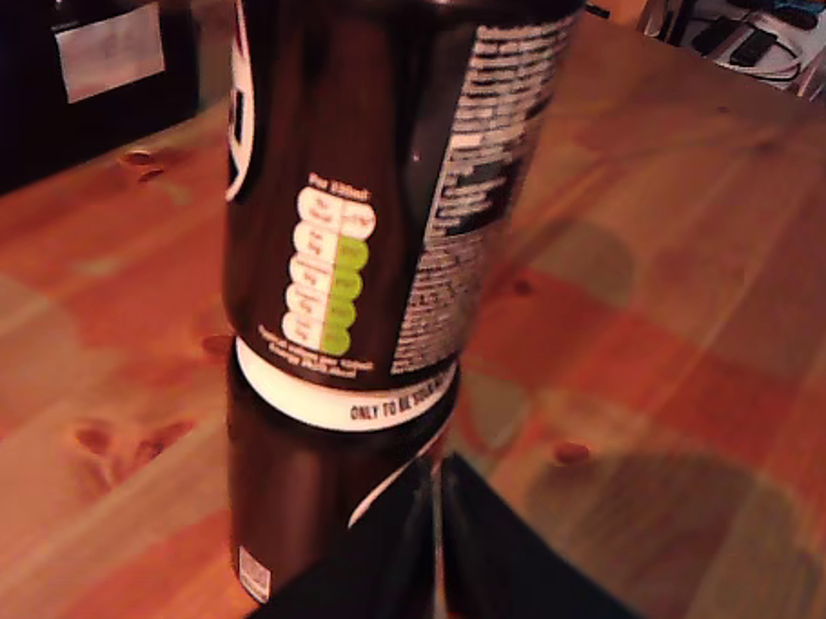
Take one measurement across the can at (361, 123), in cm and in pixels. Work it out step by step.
Real size ~ 5.9 cm
Edge pixels: (231, 120), (538, 128)
Size in pixels = sqrt((538 - 231)**2 + (128 - 120)**2) = 307 px
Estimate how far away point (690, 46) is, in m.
1.514
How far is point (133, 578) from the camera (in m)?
0.274
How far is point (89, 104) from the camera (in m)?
0.422
